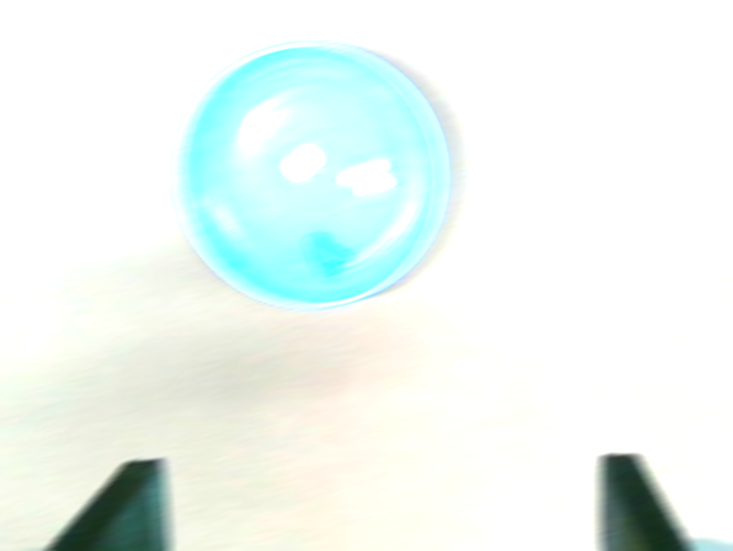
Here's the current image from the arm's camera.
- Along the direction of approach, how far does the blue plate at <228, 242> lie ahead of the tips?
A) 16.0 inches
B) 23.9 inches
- A)
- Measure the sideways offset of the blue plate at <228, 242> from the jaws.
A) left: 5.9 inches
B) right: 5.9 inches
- A)
